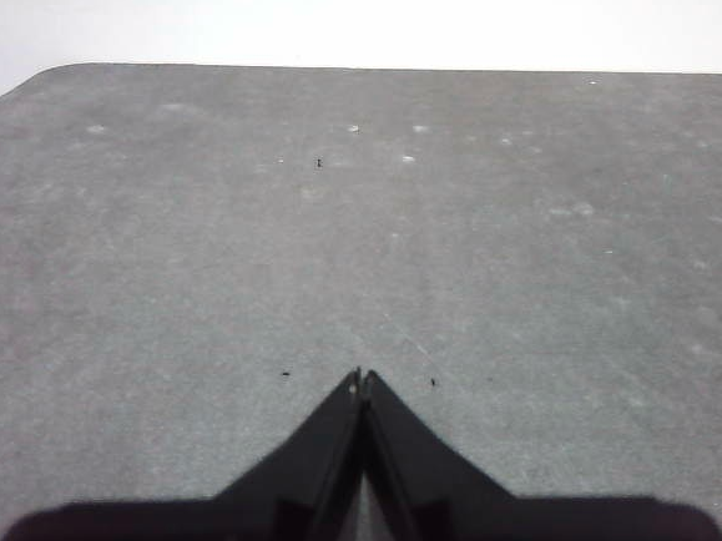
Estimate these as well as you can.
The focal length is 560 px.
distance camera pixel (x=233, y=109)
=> It's roughly 58.0 cm from the lens.
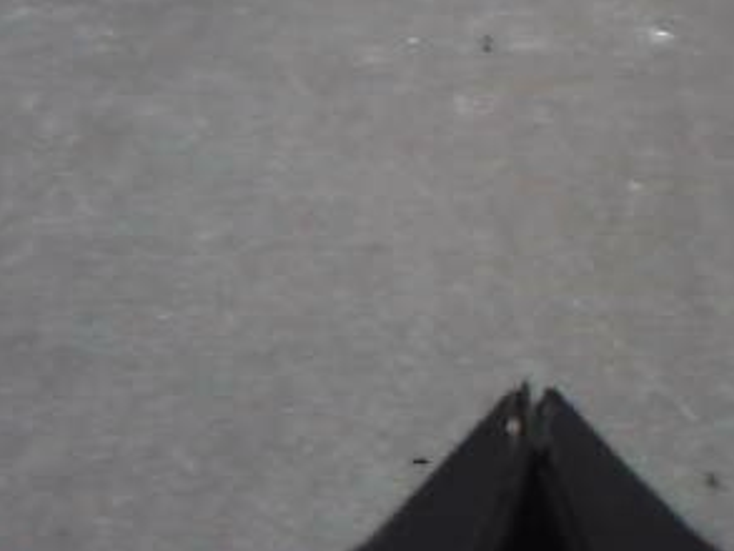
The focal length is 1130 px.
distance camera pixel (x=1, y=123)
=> It's roughly 45.3 cm from the lens.
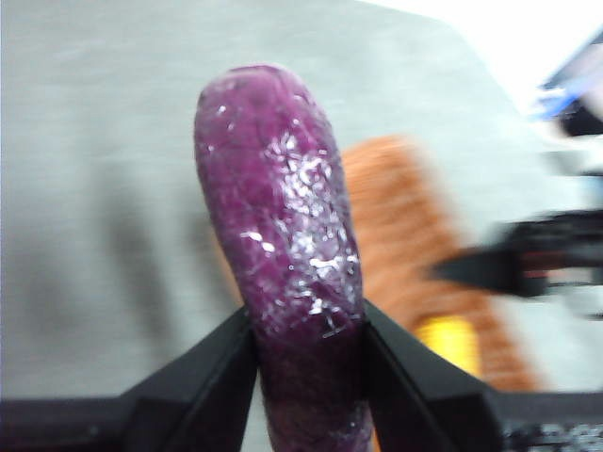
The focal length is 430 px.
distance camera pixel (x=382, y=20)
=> It's roughly 80.3 cm from the lens.
